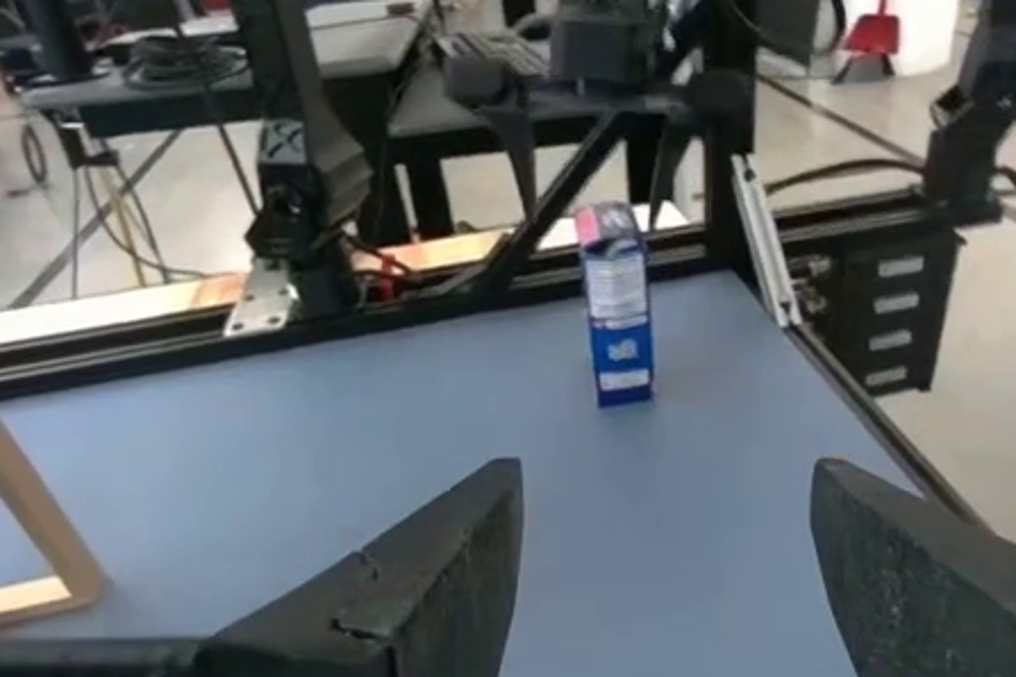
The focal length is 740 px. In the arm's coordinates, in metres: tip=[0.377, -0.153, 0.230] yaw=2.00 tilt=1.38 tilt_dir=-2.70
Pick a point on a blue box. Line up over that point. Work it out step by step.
Blue box: pixel (608, 230)
Spot straight below the gripper: below the picture
Gap right in the picture ~ -0.013 m
Gap up in the picture ~ 0.361 m
Picture right, in the arm's axes = (cos(yaw), sin(yaw)) = (cos(2.00), sin(2.00)) = (-0.416, 0.909)
Picture up, in the arm's axes = (-sin(yaw), cos(yaw)) = (-0.909, -0.416)
Move = gap right * picture right + gap up * picture up = -0.013 * (-0.416, 0.909) + 0.361 * (-0.909, -0.416) = (-0.323, -0.162) m
New position = tip + move = (0.377, -0.153) + (-0.323, -0.162) = (0.054, -0.315) m
Length of the move = sqrt((-0.323)**2 + (-0.162)**2) = 0.361 m
Lined up to begin with (within 0.02 m)? 0.361 >= 0.02, so no
